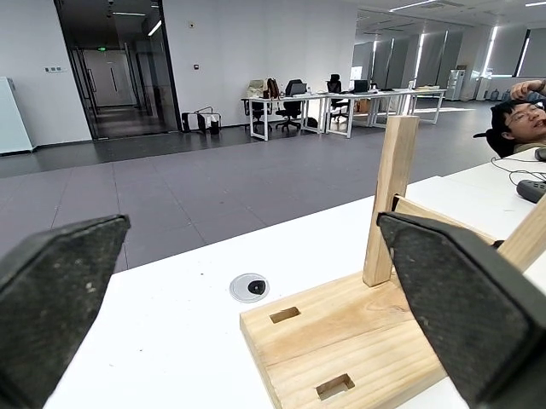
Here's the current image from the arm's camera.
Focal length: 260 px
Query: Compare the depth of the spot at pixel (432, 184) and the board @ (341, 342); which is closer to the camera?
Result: board @ (341, 342)
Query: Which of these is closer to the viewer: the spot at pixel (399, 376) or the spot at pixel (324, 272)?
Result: spot at pixel (399, 376)
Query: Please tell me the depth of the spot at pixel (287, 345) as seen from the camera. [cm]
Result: 27.5
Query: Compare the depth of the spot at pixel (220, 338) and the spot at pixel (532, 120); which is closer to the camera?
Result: spot at pixel (220, 338)
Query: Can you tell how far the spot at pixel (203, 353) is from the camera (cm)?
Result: 30.0
